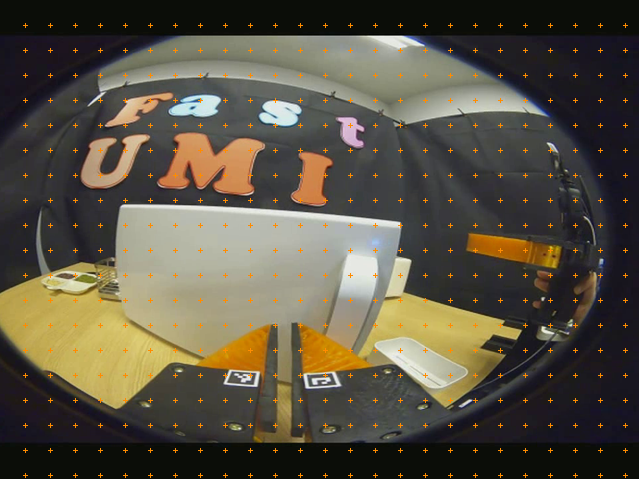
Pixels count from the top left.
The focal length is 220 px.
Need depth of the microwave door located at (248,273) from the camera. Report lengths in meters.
The scene depth at the microwave door located at (248,273) is 0.176 meters.
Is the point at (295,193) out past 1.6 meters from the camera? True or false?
false
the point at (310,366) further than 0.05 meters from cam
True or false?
true
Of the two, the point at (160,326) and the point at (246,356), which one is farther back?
Of the point at (160,326) and the point at (246,356), the one farther from the camera is the point at (160,326).
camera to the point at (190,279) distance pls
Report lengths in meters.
From the viewpoint of this photo, the point at (190,279) is 0.186 meters away.
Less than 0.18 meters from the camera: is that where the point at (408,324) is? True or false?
false
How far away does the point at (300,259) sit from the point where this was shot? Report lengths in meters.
The distance between the camera and the point at (300,259) comes out to 0.168 meters.
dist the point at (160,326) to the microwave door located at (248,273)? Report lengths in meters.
The vector from the point at (160,326) to the microwave door located at (248,273) has a length of 0.178 meters.
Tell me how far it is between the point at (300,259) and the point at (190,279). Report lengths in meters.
Measured point to point, the point at (300,259) and the point at (190,279) are 0.122 meters apart.
